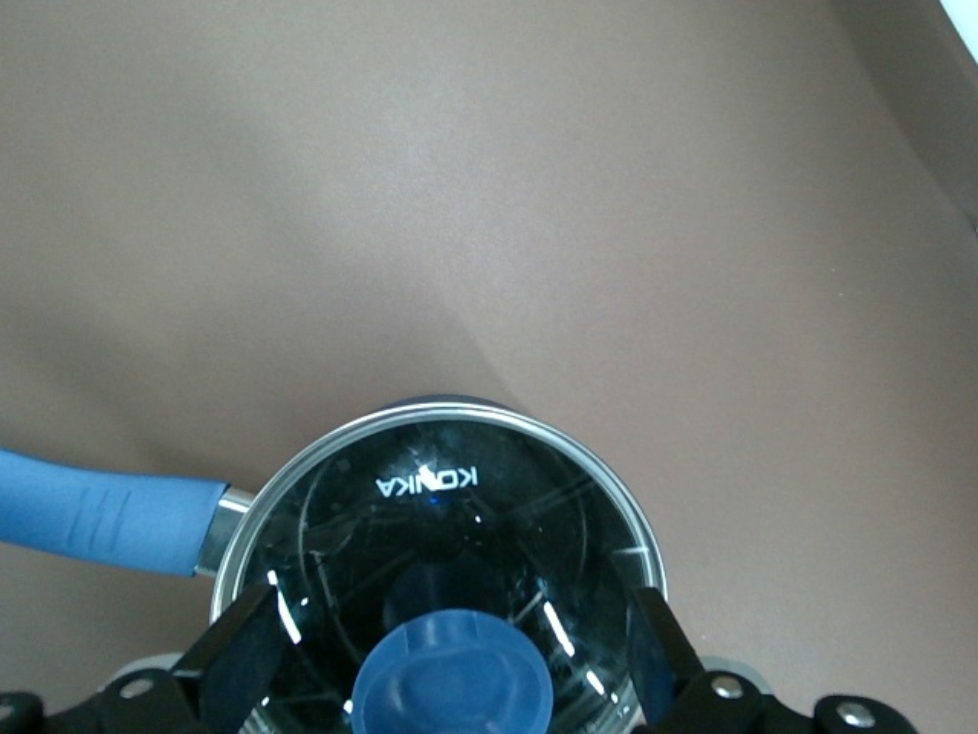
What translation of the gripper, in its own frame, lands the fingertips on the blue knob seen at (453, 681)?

2 mm left, 36 mm down and 17 mm forward from the fingertips.

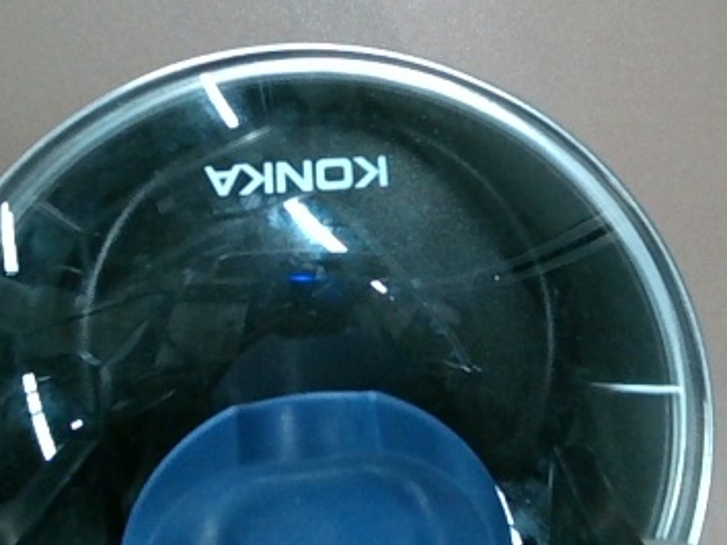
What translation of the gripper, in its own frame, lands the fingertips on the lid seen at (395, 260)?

14 mm right, 41 mm up and 11 mm forward from the fingertips.

